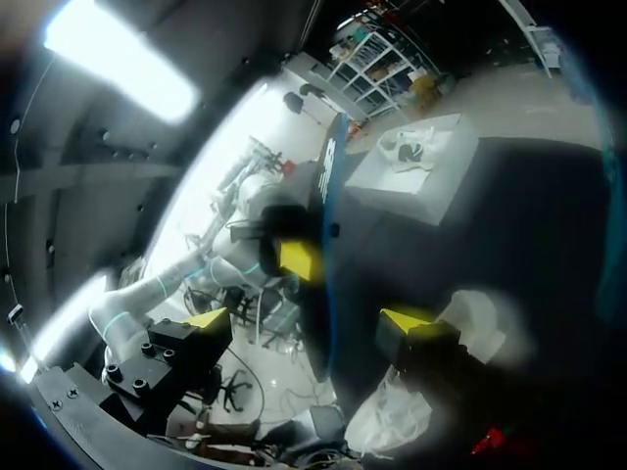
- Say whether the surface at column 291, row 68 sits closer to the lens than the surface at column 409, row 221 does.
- no
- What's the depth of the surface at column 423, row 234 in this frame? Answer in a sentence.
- The depth is 0.41 metres.
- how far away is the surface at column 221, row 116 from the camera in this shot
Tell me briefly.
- Approximately 3.65 metres.
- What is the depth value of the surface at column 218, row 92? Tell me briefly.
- Depth: 3.41 metres.
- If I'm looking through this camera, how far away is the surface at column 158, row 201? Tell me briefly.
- About 3.68 metres.
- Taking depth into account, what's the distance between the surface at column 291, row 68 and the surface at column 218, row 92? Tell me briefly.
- Around 1.87 metres.
